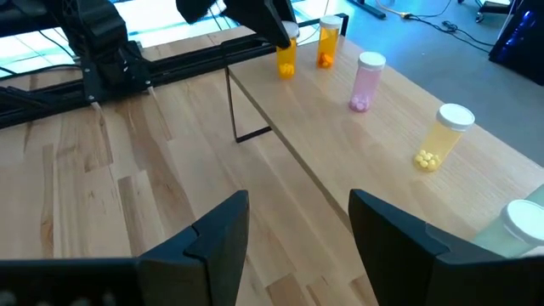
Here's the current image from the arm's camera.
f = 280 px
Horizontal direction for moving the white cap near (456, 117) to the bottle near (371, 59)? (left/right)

left

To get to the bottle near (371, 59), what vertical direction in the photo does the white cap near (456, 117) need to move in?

up

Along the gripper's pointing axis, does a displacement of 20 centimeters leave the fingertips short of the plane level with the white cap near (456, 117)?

no

